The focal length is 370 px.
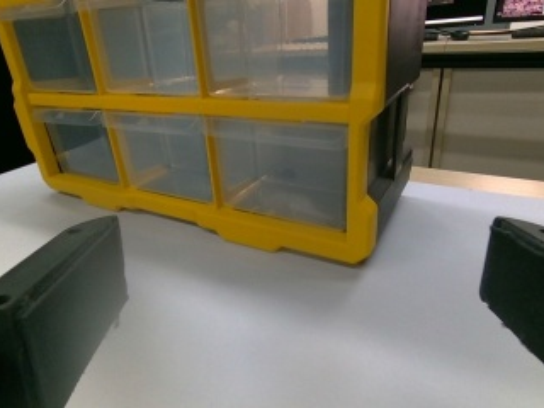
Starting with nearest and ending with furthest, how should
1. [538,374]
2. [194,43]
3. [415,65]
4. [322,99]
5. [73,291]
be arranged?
[73,291] < [538,374] < [322,99] < [194,43] < [415,65]

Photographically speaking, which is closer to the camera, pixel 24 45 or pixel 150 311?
pixel 150 311

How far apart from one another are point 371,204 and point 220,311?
12.2 cm

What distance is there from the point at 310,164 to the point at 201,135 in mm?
93

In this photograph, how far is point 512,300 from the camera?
0.07 meters

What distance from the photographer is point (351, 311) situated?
9.12 inches

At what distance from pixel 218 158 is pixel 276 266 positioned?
0.10 m

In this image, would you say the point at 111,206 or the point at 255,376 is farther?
the point at 111,206

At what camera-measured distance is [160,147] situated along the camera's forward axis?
0.33 meters

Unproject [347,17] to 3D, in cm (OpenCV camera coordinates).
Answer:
(4.3, -10.6, 20.9)

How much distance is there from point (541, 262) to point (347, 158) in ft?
0.60

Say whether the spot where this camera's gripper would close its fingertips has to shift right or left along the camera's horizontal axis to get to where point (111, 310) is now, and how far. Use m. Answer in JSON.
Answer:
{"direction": "left", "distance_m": 0.045}

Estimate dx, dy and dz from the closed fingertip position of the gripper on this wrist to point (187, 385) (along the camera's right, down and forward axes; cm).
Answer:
(-5.2, 8.8, 7.9)

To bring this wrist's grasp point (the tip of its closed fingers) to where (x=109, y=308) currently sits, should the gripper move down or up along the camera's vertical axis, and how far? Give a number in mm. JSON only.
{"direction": "down", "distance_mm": 18}

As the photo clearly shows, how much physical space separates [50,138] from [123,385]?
0.34 meters

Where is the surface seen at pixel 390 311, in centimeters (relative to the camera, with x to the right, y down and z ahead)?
(7.3, 6.7, 22.9)

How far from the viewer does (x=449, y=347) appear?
201mm

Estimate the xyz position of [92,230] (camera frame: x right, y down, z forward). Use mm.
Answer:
(-40, 6, 82)

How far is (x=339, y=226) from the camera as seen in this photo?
0.27 m

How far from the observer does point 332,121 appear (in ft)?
0.77

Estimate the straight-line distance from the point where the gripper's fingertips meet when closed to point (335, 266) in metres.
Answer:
0.17

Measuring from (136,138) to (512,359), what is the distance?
1.072 feet

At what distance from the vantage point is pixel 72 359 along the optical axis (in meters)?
0.07

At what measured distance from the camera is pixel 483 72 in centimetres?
133.1

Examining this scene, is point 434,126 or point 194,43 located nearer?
point 194,43

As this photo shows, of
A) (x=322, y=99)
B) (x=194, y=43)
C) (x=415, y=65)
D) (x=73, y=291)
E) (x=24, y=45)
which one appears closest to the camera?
(x=73, y=291)

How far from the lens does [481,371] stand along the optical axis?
0.612 feet
